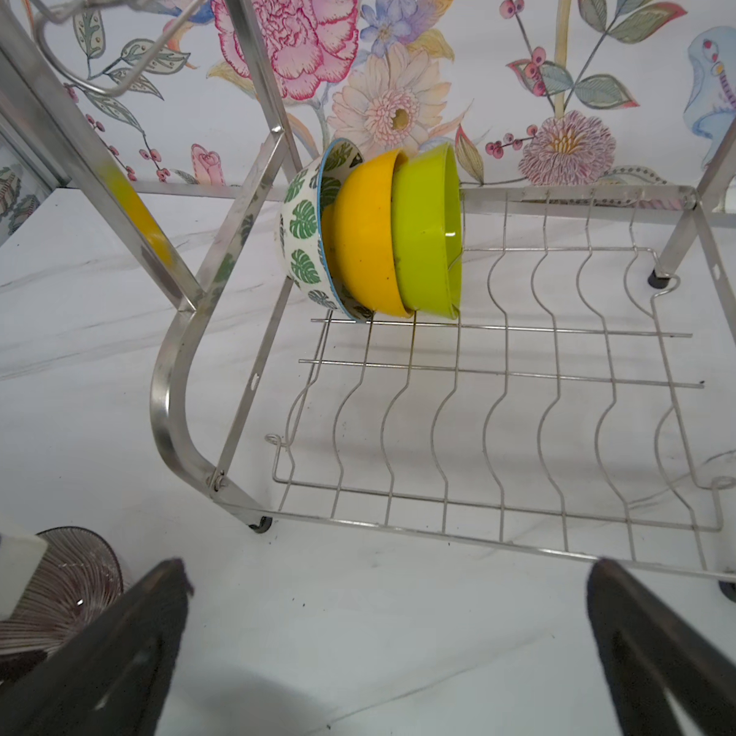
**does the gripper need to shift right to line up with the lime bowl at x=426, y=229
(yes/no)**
Yes.

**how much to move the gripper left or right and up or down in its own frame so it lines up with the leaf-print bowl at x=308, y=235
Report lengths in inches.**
The alignment correction needed for the leaf-print bowl at x=308, y=235 in the gripper frame is 1.6 in to the left and 1.3 in up.

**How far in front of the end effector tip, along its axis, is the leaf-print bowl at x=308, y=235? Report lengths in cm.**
The along-axis distance from the fingertips to the leaf-print bowl at x=308, y=235 works out to 19.4 cm.

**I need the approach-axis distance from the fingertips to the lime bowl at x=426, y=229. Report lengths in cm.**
Ignoring sideways offset, the lime bowl at x=426, y=229 is ahead of the fingertips along the gripper's axis by 18.7 cm.

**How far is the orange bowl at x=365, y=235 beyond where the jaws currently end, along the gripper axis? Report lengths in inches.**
Projected onto the approach axis, the distance from the fingertips to the orange bowl at x=365, y=235 comes to 7.6 in.

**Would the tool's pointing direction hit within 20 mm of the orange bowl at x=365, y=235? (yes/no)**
No.

